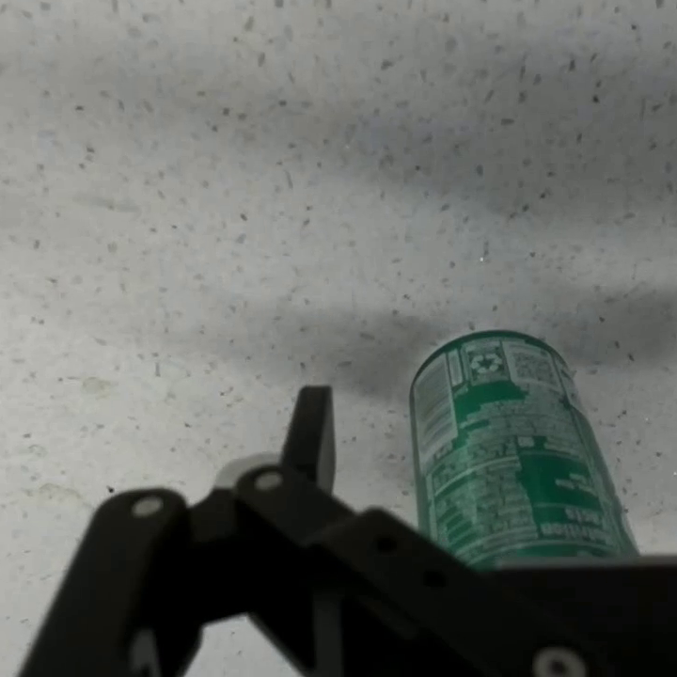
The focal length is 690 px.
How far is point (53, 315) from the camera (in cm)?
21.4
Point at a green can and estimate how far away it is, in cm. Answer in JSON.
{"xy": [524, 461], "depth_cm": 17.3}
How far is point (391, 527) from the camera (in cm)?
9.6
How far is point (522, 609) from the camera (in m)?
0.078
